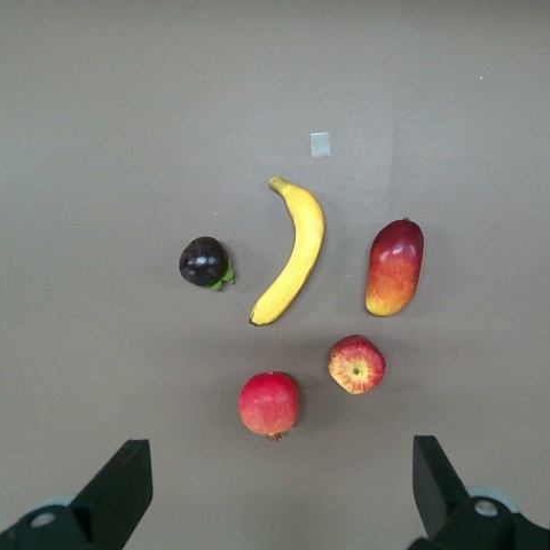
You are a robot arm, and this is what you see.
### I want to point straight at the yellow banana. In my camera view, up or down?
Up

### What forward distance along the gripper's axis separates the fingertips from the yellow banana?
390 millimetres

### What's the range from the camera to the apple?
533 millimetres

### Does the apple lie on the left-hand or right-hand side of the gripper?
Right

